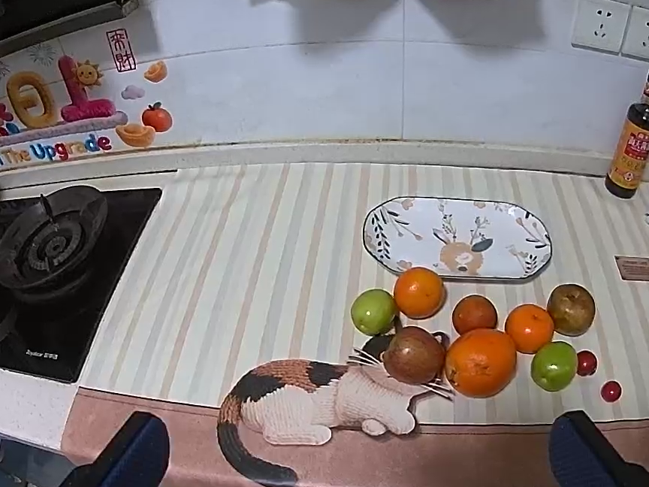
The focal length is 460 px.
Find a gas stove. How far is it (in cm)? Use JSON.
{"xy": [18, 292], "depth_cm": 63.2}
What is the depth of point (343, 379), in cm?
54.0
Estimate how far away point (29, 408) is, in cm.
51.0
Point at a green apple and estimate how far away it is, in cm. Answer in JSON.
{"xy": [552, 367], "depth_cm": 49.1}
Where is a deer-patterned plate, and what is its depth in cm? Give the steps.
Pixel: (457, 238)
Edge pixels: (362, 232), (551, 244)
Apparent size = √((551 - 362)² + (244 - 232)²) = 189 px
True size ≈ 27.9 cm
Depth = focal length · true size / apparent size = 460 · 27.9 / 189 = 67.9 cm
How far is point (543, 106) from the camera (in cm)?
68.9
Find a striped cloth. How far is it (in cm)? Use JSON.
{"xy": [248, 265], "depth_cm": 66.1}
